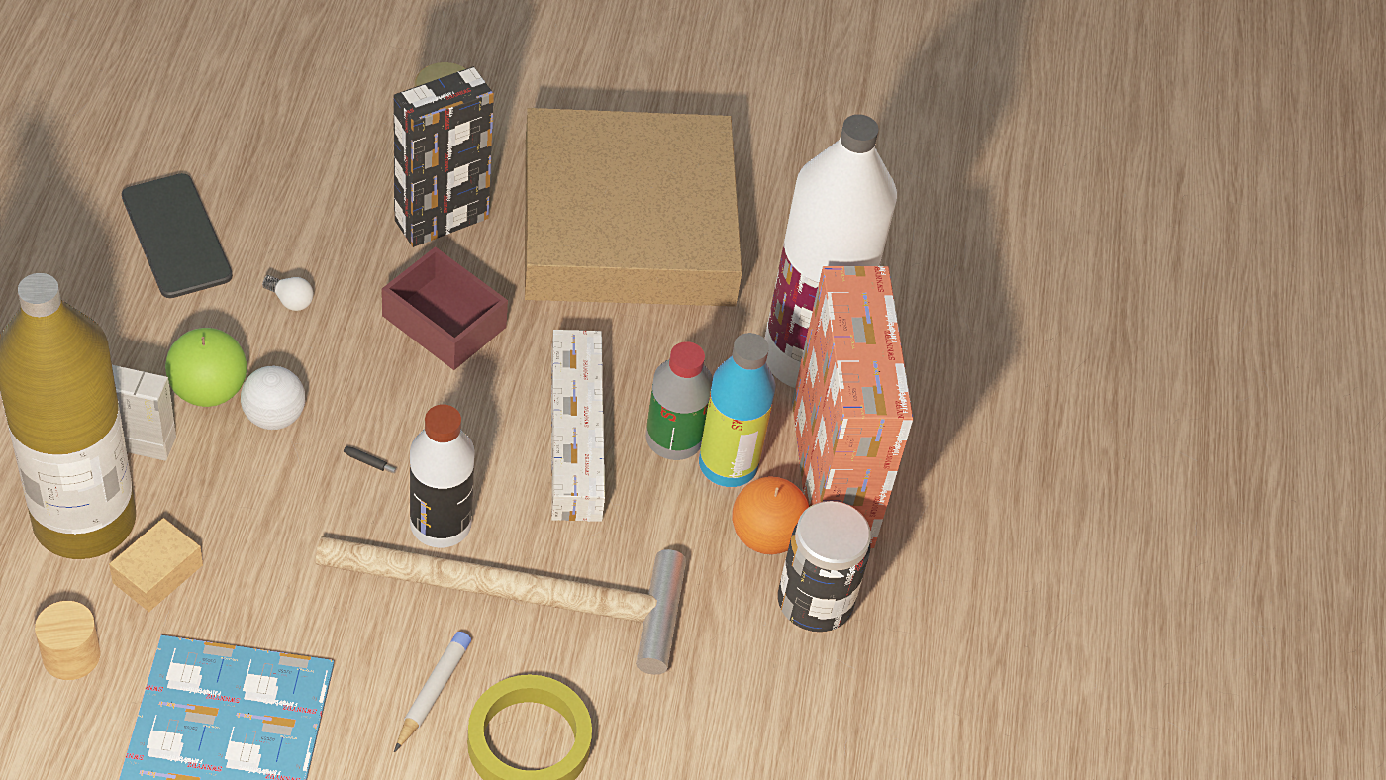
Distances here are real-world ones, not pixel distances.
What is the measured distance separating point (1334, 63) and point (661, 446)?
3.025 ft

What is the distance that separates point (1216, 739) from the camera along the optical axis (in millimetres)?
1964

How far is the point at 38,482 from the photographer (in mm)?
1874

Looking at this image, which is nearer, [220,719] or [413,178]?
[220,719]

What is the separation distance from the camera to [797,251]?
2014 millimetres

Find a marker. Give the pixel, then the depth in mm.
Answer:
(434, 686), 1904 mm

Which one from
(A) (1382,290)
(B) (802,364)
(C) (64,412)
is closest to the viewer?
(C) (64,412)

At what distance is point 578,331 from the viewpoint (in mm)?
2112

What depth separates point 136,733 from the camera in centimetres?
185.6

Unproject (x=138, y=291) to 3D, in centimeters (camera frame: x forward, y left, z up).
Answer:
(213.7, 51.5, 9.1)

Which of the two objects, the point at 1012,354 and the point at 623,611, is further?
the point at 1012,354

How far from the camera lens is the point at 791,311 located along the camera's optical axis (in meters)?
2.071

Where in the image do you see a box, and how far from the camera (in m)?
(852, 393), 1.898 m

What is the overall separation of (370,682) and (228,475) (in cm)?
24.5

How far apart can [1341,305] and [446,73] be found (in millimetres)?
907

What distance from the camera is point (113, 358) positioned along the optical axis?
6.852ft

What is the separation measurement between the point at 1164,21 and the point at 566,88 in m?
0.664

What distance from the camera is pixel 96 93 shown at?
7.479ft

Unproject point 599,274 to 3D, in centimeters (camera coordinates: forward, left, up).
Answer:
(215.1, 8.7, 10.8)
